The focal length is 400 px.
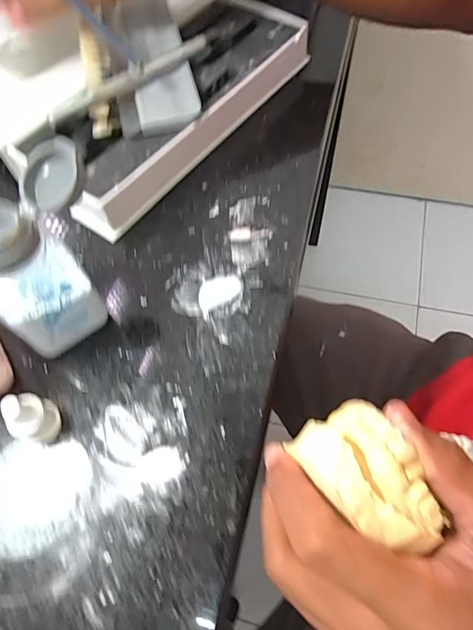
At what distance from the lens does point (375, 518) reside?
13.1cm

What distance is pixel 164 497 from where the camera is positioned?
17.2 cm

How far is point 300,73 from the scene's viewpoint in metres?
0.326

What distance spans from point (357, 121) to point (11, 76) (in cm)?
91.9

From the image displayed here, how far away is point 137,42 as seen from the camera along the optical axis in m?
0.297

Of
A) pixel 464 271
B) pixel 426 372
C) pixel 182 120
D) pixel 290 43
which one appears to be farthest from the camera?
pixel 464 271

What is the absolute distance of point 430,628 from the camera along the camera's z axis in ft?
0.373

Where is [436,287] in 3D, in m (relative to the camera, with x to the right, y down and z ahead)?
(0.541, -0.069, 1.100)

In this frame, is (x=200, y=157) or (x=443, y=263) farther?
(x=443, y=263)

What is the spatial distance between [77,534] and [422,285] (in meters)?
1.112

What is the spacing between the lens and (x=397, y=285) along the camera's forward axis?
110.7 cm

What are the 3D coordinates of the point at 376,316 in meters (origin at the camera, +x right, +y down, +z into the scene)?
(0.184, 0.004, 0.529)

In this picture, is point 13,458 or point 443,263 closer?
point 13,458

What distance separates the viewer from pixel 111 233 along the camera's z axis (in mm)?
249

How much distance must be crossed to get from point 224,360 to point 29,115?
0.262 m

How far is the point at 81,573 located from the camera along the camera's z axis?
158 millimetres

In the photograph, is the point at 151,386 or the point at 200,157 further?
the point at 200,157

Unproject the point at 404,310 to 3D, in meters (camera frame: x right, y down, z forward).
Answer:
(0.451, -0.008, 1.085)

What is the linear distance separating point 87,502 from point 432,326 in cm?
106.9

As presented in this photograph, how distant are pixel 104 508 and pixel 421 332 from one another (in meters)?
1.046

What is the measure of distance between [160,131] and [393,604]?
26.1 centimetres

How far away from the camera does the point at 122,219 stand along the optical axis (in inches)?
9.93

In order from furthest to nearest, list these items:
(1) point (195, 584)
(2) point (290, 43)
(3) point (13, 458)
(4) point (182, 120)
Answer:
(2) point (290, 43) > (4) point (182, 120) > (3) point (13, 458) > (1) point (195, 584)
